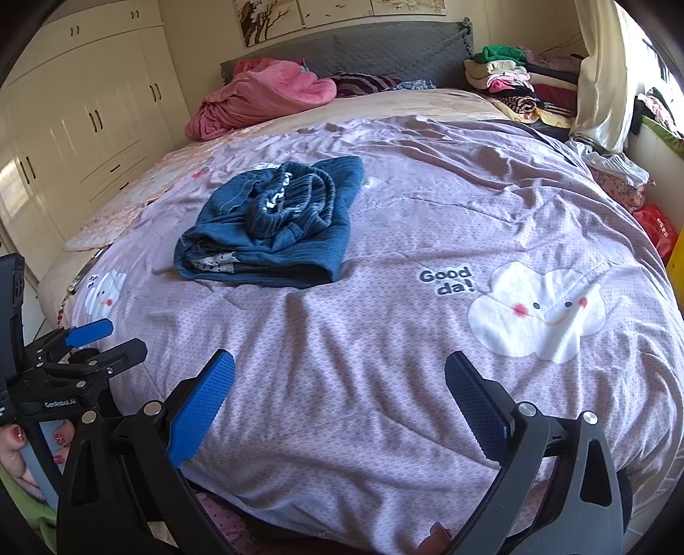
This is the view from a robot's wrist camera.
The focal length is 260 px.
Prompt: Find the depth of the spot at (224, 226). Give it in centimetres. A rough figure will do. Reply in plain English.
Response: The spot at (224, 226) has a depth from the camera of 23cm.

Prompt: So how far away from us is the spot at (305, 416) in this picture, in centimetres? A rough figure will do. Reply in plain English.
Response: The camera sees the spot at (305, 416) at a depth of 16cm.

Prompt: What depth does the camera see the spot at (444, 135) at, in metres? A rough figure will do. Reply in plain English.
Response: In camera coordinates, the spot at (444, 135) has a depth of 0.45m.

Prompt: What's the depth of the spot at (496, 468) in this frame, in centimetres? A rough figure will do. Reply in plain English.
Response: The distance from the camera to the spot at (496, 468) is 10cm.

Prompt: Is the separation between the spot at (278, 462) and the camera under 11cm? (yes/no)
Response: No.

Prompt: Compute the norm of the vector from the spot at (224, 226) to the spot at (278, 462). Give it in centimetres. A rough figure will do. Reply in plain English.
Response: Measured point to point, the spot at (224, 226) and the spot at (278, 462) are 21cm apart.

